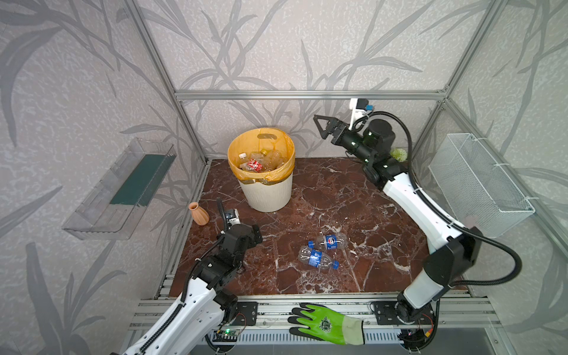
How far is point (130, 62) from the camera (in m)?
0.740
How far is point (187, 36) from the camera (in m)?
0.797
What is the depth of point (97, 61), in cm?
61.7
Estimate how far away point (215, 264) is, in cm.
55.2
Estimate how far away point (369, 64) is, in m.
0.884
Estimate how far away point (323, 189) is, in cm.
109.9
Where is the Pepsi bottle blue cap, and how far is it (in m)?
(327, 242), 0.862 m
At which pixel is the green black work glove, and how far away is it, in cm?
(318, 323), 71.6 cm
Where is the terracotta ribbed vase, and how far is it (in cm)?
(198, 215), 90.6 cm
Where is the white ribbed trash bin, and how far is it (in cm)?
(266, 198), 90.5 cm
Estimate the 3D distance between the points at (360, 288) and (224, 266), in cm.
52.2
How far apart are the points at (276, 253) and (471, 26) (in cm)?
111.1
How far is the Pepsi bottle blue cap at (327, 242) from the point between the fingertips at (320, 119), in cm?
47.6
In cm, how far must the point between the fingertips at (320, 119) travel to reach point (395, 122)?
21.7
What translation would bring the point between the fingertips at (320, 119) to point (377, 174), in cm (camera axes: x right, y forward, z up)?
13.4, -12.1, -17.1
